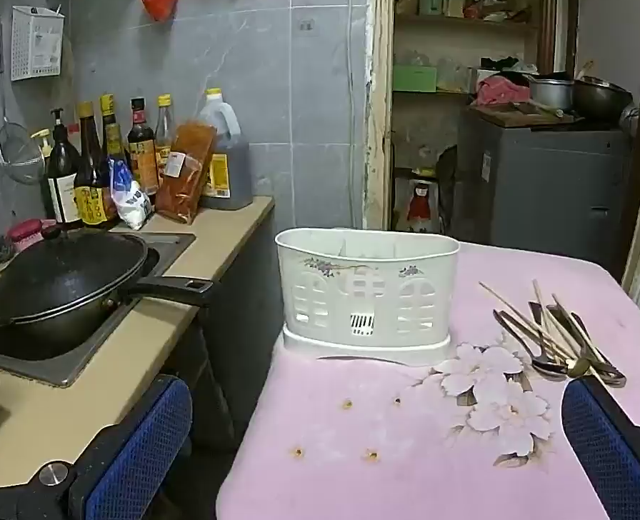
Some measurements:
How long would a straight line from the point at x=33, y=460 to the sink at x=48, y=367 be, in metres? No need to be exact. 0.15 metres.
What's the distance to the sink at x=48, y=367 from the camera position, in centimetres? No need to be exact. 45 centimetres.
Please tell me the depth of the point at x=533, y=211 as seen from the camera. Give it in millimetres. 1271 millimetres.
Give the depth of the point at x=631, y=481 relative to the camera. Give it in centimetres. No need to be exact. 6 centimetres.
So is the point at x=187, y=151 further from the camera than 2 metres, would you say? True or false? False.
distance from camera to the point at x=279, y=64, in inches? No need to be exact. 34 inches.
